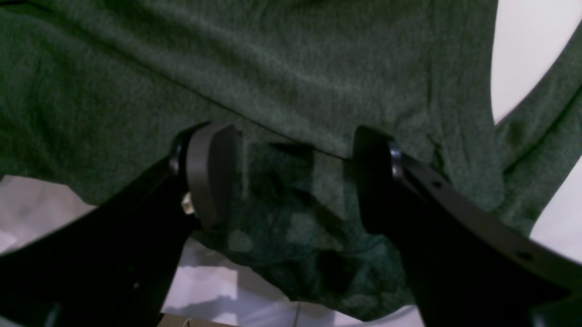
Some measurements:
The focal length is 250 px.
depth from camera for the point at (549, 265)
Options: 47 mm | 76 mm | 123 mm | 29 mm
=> 47 mm
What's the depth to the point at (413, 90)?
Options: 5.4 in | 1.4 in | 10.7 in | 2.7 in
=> 5.4 in
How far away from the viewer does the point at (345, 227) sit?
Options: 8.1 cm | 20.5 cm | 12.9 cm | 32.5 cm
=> 12.9 cm
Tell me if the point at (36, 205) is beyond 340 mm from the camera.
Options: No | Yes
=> No
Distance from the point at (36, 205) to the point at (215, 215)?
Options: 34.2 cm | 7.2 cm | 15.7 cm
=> 15.7 cm
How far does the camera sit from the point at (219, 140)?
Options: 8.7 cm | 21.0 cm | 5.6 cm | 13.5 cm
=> 8.7 cm
